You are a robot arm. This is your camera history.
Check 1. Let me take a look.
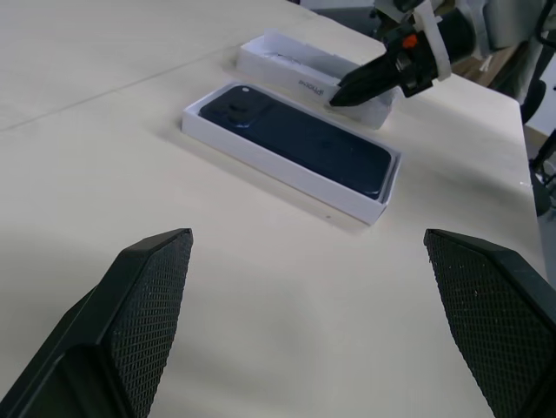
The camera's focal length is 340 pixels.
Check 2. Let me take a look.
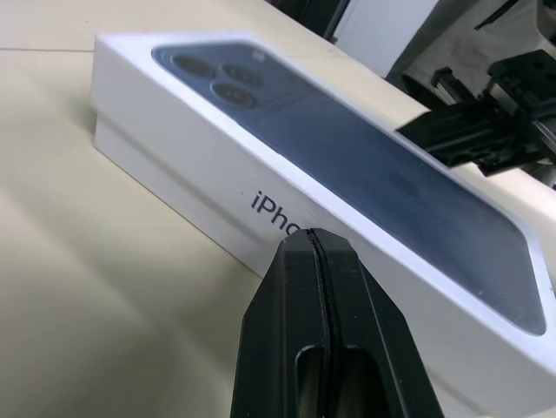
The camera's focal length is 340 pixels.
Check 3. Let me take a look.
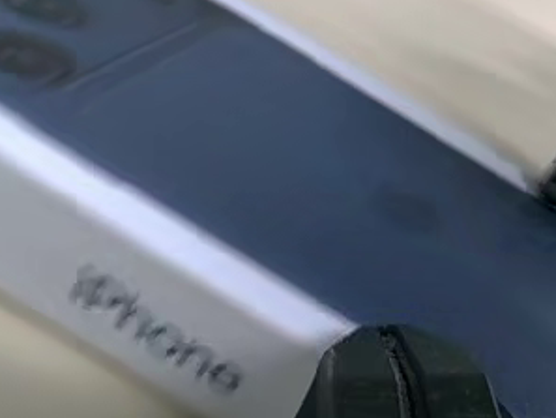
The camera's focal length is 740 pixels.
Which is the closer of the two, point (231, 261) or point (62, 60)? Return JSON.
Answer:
{"estimate": "point (231, 261)"}
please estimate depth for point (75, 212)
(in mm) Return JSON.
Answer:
{"estimate_mm": 104}
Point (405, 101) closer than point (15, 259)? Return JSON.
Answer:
{"estimate": false}
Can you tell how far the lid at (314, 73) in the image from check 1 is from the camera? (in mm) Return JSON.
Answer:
{"estimate_mm": 387}
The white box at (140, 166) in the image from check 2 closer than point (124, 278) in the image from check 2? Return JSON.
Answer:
{"estimate": false}
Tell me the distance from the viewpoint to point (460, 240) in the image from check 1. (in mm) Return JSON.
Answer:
{"estimate_mm": 84}
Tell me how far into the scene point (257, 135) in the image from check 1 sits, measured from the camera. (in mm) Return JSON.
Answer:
{"estimate_mm": 261}
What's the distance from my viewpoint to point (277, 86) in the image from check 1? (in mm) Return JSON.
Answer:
{"estimate_mm": 383}
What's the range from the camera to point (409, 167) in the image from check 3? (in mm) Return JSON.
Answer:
{"estimate_mm": 157}
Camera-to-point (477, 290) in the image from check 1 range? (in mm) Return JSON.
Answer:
{"estimate_mm": 76}
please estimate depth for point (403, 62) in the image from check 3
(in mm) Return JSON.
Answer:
{"estimate_mm": 270}
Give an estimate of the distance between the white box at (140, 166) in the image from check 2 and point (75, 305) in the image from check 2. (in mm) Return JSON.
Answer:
{"estimate_mm": 57}
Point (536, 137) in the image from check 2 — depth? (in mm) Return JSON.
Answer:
{"estimate_mm": 168}
